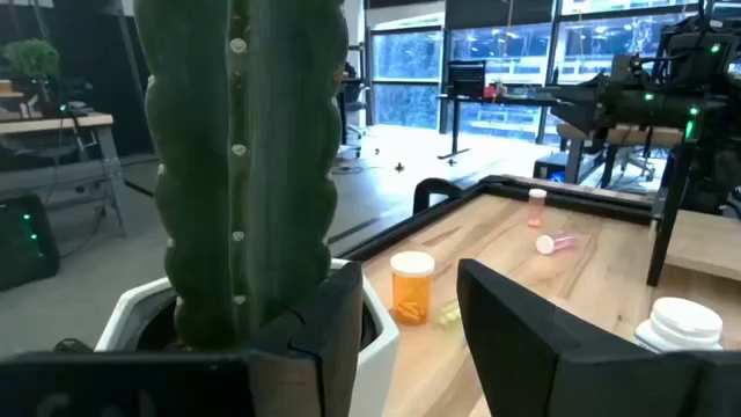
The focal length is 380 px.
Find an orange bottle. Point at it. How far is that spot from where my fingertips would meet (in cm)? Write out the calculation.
Where the fingertips would meet: pixel (409, 277), depth ≈ 11.0 cm
Orange bottle: pixel (412, 287), depth ≈ 37.7 cm
Forward = object depth − fingertip depth = 37.7 − 11.0 = 26.7 cm
Right of the fingertips ≈ 2.8 cm
Down from the fingertips ≈ 5.7 cm
Total distance = √(forward² + right² + down²) = √(26.7² + 2.8² + 5.7²) = 27.4 cm
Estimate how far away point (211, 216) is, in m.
0.144
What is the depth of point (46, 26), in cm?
315.4
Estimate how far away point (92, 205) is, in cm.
316.0
